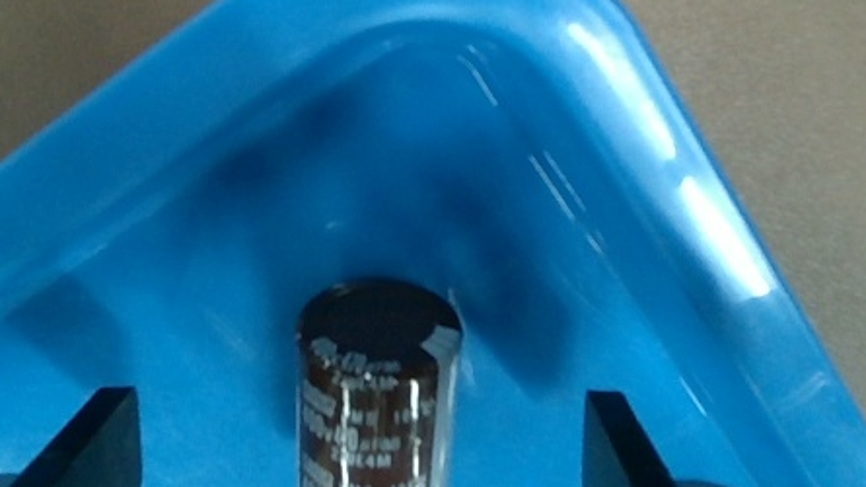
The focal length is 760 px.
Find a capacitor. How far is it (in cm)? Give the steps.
Pixel: (378, 341)
Endpoints: (298, 424), (451, 428)
Size in pixels = sqrt((451 - 298)^2 + (428 - 424)^2) = 153 px
Physical size ≈ 2.7 cm
Distance = focal length * physical size / size in pixels = 760 * 2.7 / 153 = 13.4 cm
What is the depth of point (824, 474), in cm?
13.3
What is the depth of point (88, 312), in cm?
14.9
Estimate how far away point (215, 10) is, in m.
0.097
